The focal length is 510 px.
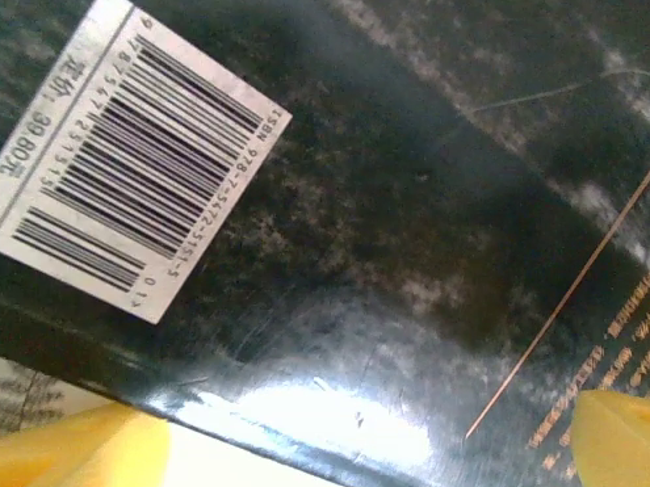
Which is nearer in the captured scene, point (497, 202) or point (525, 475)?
point (497, 202)

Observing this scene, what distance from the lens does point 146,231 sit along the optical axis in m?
0.077

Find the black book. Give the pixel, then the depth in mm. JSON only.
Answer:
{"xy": [368, 176], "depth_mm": 82}

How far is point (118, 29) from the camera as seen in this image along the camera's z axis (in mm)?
69

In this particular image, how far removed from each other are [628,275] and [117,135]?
9.7 centimetres

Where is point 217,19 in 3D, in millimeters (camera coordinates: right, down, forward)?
(-15, -31, 71)

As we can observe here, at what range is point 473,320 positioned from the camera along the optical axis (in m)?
0.094

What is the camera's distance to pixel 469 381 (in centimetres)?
9.8

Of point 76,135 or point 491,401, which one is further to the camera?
point 491,401

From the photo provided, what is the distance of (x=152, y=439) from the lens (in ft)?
0.296

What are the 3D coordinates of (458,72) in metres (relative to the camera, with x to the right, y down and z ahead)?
(0.022, -0.027, 0.080)

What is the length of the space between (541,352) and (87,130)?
0.089 meters

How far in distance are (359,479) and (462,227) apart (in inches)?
2.06

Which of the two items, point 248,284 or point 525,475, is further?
point 525,475

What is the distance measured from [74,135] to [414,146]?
50 millimetres

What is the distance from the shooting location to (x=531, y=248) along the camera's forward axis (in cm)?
9.3

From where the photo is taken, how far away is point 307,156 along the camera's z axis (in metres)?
0.079

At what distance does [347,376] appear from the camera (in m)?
0.091
